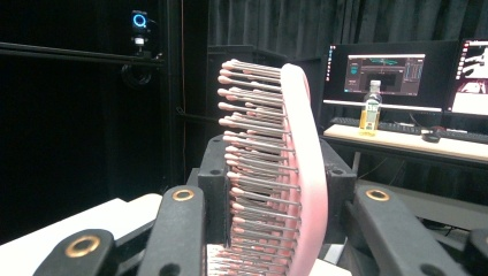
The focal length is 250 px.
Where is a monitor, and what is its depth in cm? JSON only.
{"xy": [469, 99], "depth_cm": 120.5}
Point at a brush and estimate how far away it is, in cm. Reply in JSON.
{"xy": [295, 194], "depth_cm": 7.6}
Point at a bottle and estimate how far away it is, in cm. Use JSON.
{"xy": [370, 112], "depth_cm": 109.8}
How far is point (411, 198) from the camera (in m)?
1.445
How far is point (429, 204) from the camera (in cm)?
140.6
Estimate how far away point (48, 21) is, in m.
0.971
